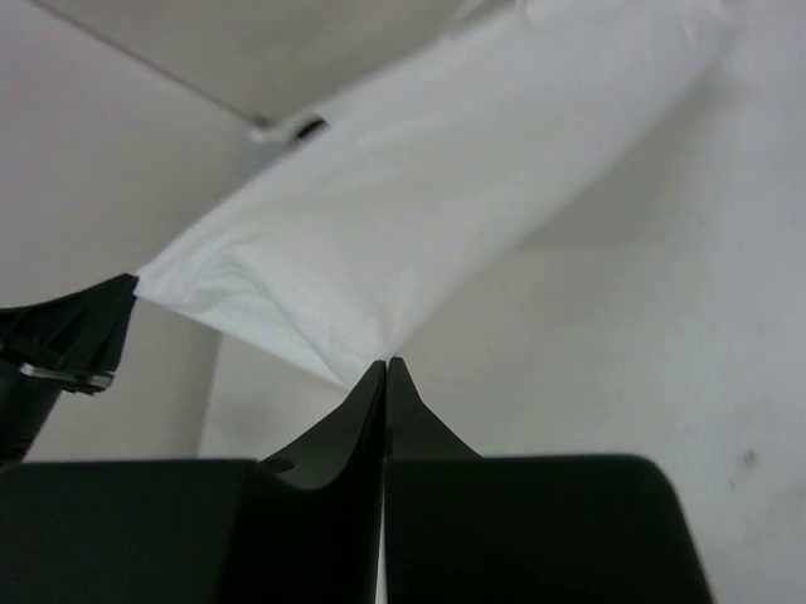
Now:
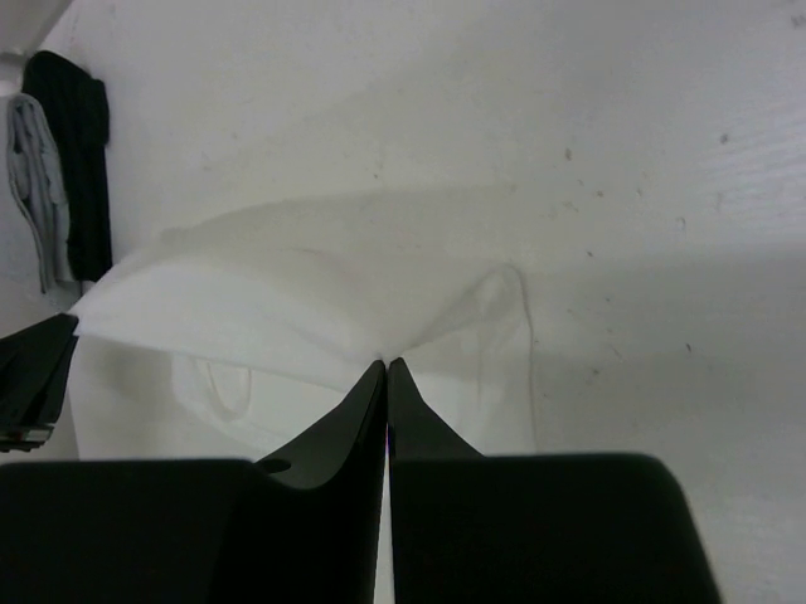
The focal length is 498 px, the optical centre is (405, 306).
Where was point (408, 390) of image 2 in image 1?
on the gripper
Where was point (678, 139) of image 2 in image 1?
[761, 189]
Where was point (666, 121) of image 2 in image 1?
[755, 180]
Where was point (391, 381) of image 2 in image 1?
on the gripper
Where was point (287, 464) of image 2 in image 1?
on the gripper
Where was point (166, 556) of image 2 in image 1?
on the gripper
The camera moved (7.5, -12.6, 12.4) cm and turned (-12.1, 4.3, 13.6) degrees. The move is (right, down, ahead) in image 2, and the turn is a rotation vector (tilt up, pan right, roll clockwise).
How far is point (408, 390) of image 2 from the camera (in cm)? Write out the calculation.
Match in image 1: it moves with the camera, so can't triangulate
Depth by eye ≈ 11.6 cm
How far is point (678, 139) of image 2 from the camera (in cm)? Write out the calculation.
Match in image 1: (761, 189)
Lens distortion: small
Corrected for the turn = (761, 189) rotated by (12.1, -4.3, -13.6) degrees = (686, -2)
Parallax in y = -2 - 139 = -141 px
Pixels from centre = -2 - 306 = -308 px
Depth = (focal length * move down - pixels from centre * move ahead) / parallax = (498 * (-12.6) - (-308) * 12.4) / (-141) = (-6274.8 - (-3819.2)) / (-141) = -2455.6 / (-141) = 17.4 cm
